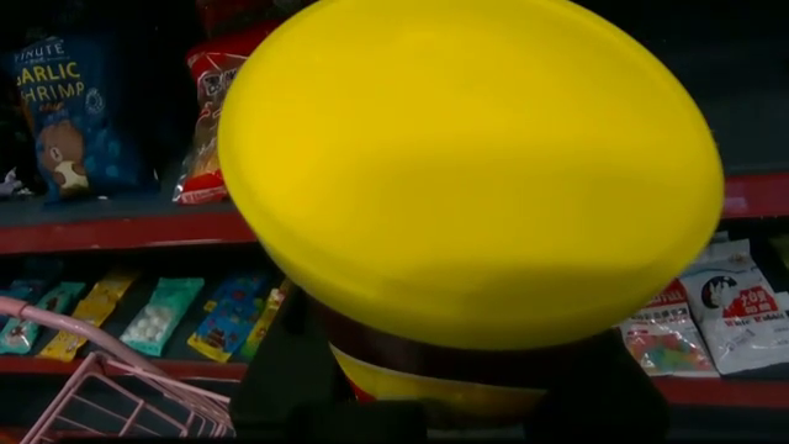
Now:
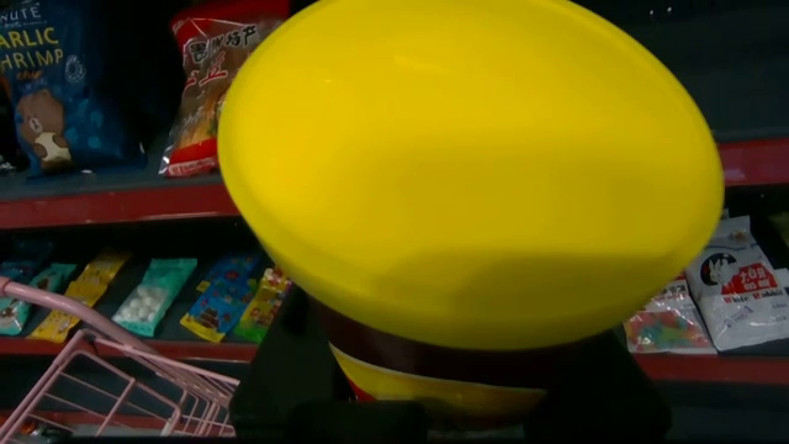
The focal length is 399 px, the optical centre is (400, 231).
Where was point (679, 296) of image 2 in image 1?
[681, 319]
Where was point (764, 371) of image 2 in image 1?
[768, 396]
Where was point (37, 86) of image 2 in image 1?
[58, 117]
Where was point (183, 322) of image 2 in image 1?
[190, 342]
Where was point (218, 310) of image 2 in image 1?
[225, 330]
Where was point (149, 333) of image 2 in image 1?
[157, 353]
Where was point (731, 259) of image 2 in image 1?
[732, 282]
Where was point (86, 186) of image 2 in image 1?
[102, 212]
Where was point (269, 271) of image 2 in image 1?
[275, 291]
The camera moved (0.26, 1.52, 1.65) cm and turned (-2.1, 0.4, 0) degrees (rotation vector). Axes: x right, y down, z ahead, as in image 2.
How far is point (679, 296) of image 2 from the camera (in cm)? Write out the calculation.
Same point in image 1: (681, 319)
Lens distortion: small
Without the rotation = (681, 319) rotated by (2.1, -0.4, 0) degrees = (675, 303)
Parallax in y = 303 − 296 = 7 px, too small to triangulate
Depth ≈ 65.8 cm
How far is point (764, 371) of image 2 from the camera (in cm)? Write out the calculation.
Same point in image 1: (768, 396)
Lens distortion: small
Without the rotation = (768, 396) rotated by (2.1, -0.4, 0) degrees = (758, 378)
Parallax in y = 378 − 371 = 7 px, too small to triangulate
Depth ≈ 61.4 cm
